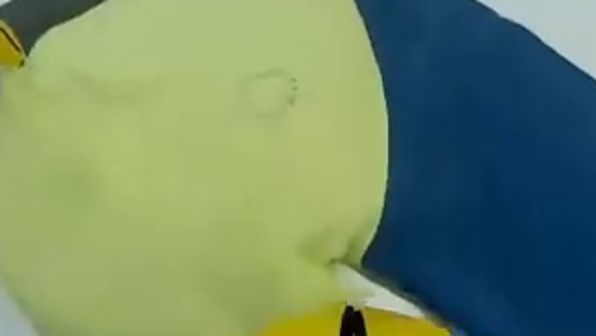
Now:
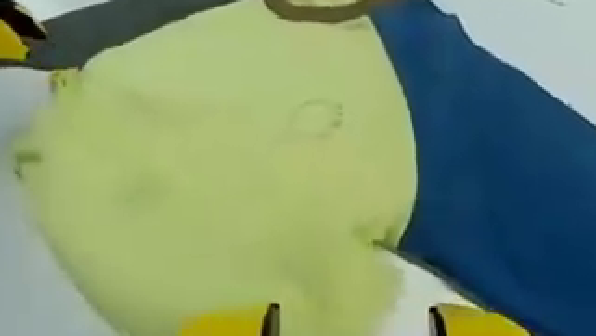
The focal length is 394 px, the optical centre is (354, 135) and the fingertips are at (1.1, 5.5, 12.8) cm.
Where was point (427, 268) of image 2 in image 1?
[399, 281]
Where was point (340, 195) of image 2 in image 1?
[291, 187]
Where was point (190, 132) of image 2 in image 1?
[126, 116]
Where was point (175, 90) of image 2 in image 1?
[116, 67]
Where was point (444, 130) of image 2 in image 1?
[424, 100]
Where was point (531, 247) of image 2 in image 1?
[535, 254]
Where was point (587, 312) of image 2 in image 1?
out of view
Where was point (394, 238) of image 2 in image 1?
[361, 242]
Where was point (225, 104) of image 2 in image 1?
[166, 81]
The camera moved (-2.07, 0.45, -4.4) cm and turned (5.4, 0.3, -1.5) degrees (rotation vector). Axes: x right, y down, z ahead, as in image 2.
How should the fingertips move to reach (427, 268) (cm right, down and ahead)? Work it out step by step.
In image 1: (399, 281)
Lens distortion: small
Corrected for the turn = (399, 281) rotated by (-5.4, -0.3, 1.5) degrees = (394, 326)
Shift in y = 326 − 268 = 58 px
Pixels from centre = 326 − 135 = 191 px
Depth = (focal length × move down − pixels from centre × move ahead) / shift = (394 × 0.45 − 191 × (-4.4)) / 58 = (177.3 − (-840.4)) / 58 = 1017.7 / 58 = 17.5 cm
Right of the camera ≈ 3.5 cm
Down from the camera ≈ 6.3 cm
Offset = (right, down, depth) − fingertips = (3.5, 6.3, 17.5) − (1.1, 5.5, 12.8) = (2.4, 0.8, 4.7) cm
Is that point where the fingertips would close? no
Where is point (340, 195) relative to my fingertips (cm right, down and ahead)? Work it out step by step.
In image 1: (291, 187)
Lens distortion: small
Corrected for the turn = (291, 187) rotated by (-5.4, -0.3, 1.5) degrees = (286, 224)
Shift in x = 286 − 340 = -54 px
Pixels from centre = 286 − 354 = -68 px
Depth = (focal length × move right − pixels from centre × move ahead) / shift = (394 × (-2.07) − (-68) × (-4.4)) / (-54) = (-815.58 − 299.2) / (-54) = -1114.78 / (-54) = 20.6 cm
Right of the camera = (x − centre x) × depth / focal length = (340 − 354) × 20.6 / 394 = -0.7 cm
Down from the camera = (y − centre y) × depth / focal length = (195 − 135) × 20.6 / 394 = 3.1 cm
Offset = (right, down, depth) − fingertips = (-0.7, 3.1, 20.6) − (1.1, 5.5, 12.8) = (-1.8, -2.4, 7.8) cm
Is that point where the fingertips would close? no
